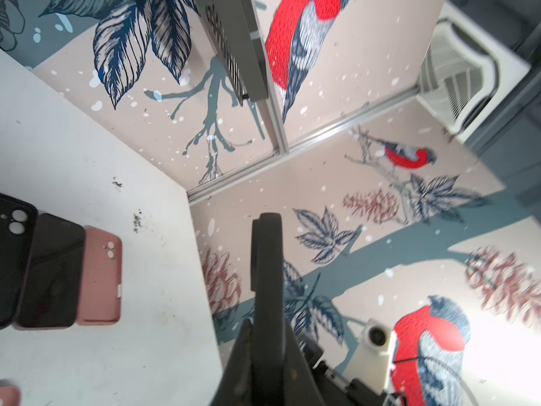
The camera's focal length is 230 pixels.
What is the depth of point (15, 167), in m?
0.327
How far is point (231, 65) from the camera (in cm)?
40.3
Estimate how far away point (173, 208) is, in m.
0.732
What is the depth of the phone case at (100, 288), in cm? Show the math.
Real size ≈ 15.1 cm
Edges: (97, 324), (107, 232)
Apparent size = √((107 − 97)² + (324 − 232)²) = 93 px
Distance = focal length × real size ÷ apparent size = 230 × 15.1 ÷ 93 = 37.3 cm
